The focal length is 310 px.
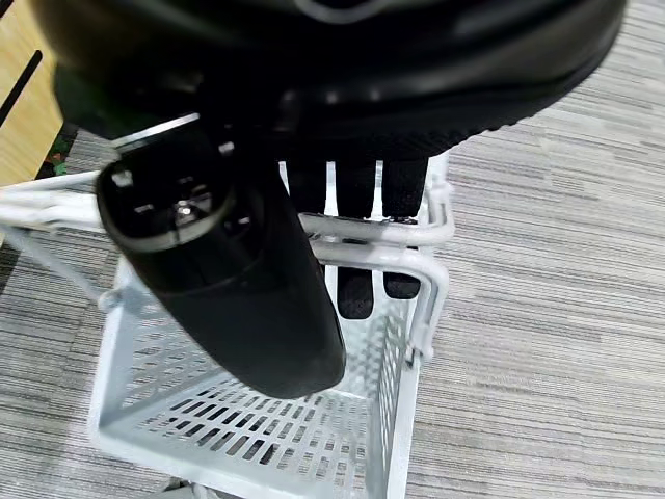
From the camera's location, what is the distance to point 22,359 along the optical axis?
56.5 cm

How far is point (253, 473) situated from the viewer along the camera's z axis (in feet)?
0.81

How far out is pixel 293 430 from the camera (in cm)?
28.9

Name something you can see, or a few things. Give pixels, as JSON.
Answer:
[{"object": "basket", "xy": [260, 415]}]

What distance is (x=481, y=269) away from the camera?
2.305 feet

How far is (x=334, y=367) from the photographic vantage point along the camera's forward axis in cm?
10.0

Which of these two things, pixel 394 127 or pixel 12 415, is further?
pixel 12 415

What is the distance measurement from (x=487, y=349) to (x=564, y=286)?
246 millimetres

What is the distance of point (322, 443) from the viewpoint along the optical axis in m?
0.29

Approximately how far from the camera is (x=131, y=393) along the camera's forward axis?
0.864 feet

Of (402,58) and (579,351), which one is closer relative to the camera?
(402,58)

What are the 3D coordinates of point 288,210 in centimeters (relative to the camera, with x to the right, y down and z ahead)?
(-0.9, -1.0, 6.7)

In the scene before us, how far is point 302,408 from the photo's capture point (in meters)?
0.32

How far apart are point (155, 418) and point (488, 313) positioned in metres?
0.63

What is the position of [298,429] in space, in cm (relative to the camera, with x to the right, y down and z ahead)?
(-3.1, 16.4, 29.8)

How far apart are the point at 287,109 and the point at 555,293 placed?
0.82 meters

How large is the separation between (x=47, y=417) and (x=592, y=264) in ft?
3.77
